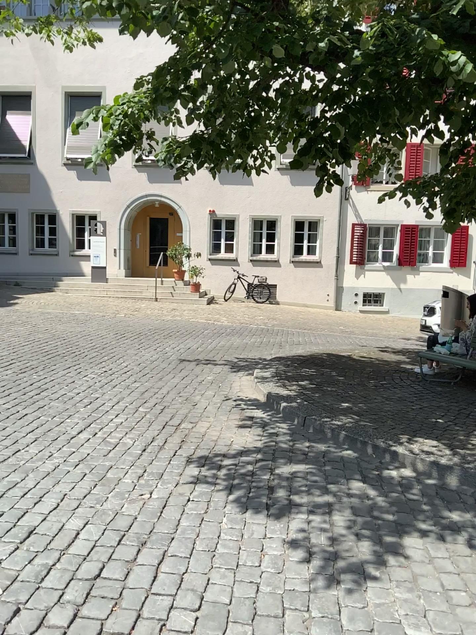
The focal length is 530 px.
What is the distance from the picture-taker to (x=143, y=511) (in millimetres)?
3082

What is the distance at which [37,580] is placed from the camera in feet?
7.82

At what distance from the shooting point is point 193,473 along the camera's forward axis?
143 inches

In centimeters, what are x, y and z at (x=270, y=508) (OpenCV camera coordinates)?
(19, 115, 316)

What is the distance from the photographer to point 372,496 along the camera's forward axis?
133 inches

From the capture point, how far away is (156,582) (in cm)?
240

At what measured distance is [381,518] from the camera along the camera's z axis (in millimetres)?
3092

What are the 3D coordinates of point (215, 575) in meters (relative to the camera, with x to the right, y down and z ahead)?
(-0.11, 1.22, 2.48)

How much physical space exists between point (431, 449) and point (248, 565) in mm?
2124

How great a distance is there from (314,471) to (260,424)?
1020 mm

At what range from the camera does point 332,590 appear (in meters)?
2.41

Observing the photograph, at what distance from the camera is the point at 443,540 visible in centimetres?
287

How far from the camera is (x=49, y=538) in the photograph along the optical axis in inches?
107

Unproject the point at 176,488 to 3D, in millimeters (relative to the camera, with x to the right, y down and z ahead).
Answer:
(-404, 1108, 3389)
